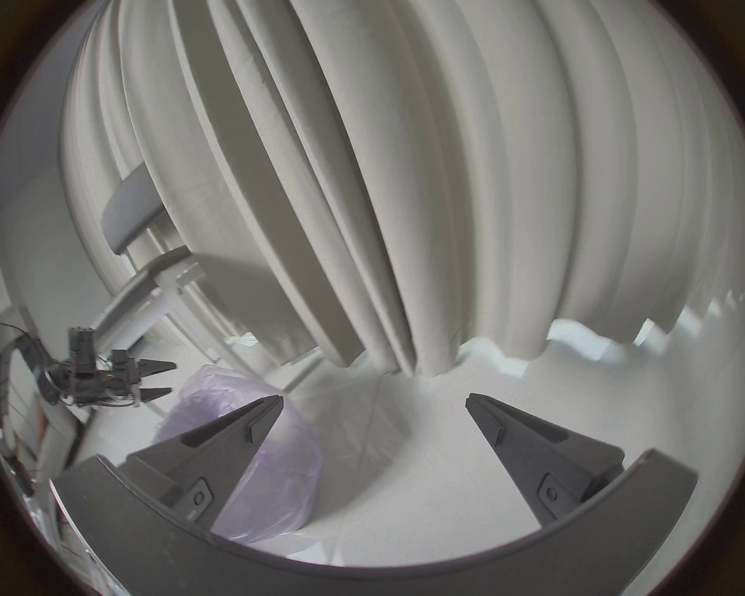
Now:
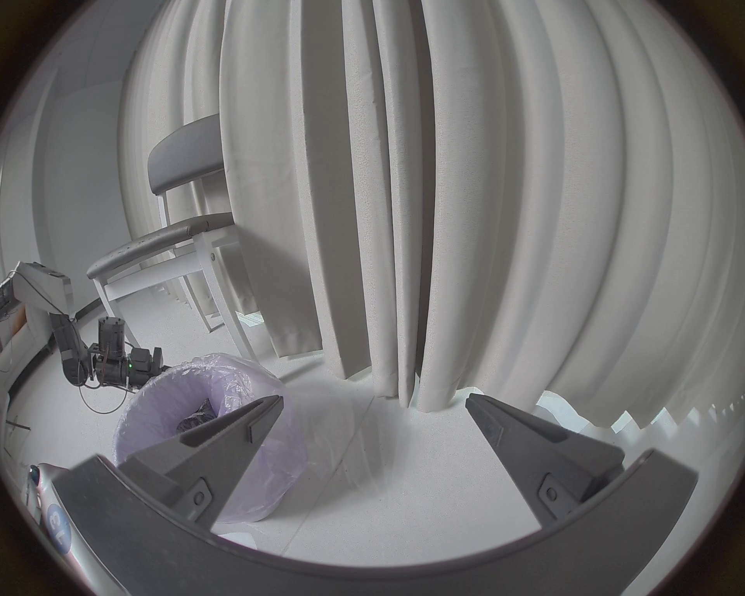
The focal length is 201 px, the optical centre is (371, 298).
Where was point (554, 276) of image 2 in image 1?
[518, 193]
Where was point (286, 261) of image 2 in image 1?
[252, 271]
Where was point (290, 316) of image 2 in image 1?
[276, 323]
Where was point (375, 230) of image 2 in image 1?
[310, 208]
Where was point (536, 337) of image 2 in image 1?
[522, 266]
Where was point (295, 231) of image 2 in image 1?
[249, 238]
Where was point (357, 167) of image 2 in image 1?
[271, 153]
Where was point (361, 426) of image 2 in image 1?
[374, 408]
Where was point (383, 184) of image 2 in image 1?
[300, 158]
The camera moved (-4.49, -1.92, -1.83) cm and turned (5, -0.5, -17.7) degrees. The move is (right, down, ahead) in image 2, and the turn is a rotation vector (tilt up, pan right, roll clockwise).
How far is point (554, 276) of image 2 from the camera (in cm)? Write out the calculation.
Same point in image 1: (518, 193)
Lens distortion: too large to triangulate
Depth by eye ~ 21.8 cm
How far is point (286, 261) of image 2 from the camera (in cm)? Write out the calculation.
Same point in image 1: (252, 271)
Lens distortion: too large to triangulate
Depth by eye ~ 45.4 cm
